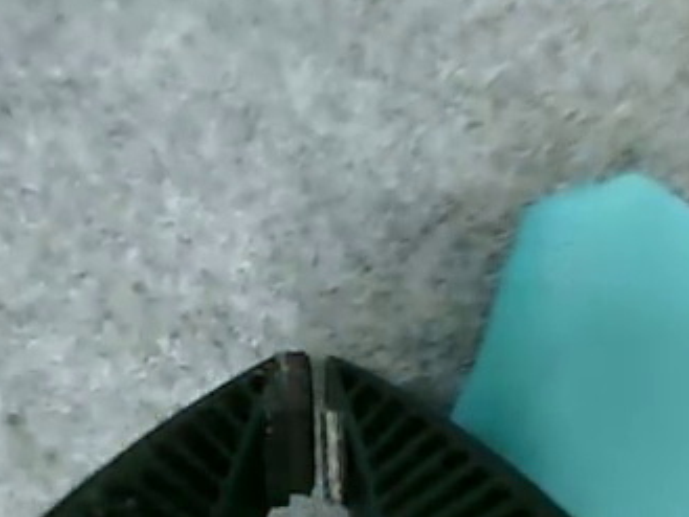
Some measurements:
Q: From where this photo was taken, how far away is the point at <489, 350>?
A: 13.2 centimetres.
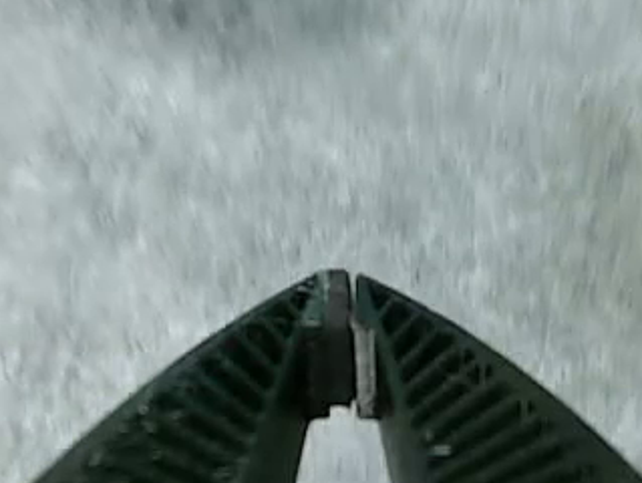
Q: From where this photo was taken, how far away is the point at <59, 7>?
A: 24.8 centimetres.
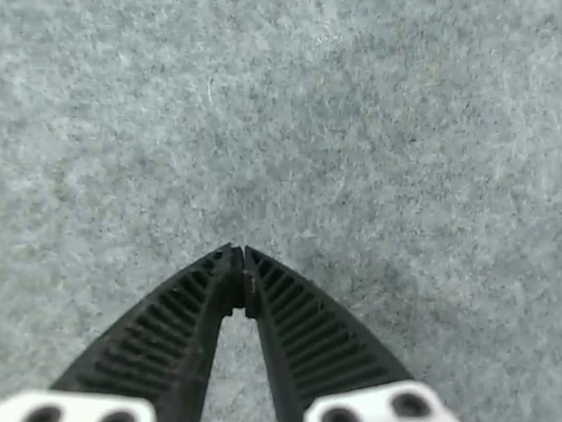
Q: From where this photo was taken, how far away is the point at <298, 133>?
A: 15.2 centimetres.
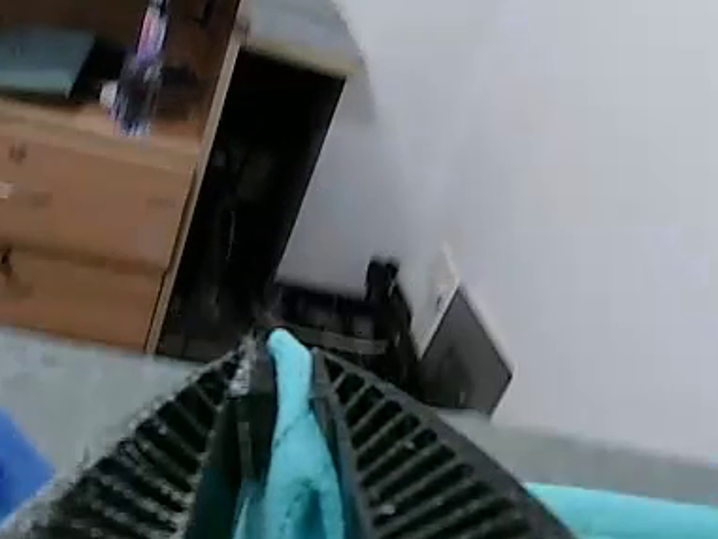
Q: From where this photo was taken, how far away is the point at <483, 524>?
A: 9.2 centimetres.
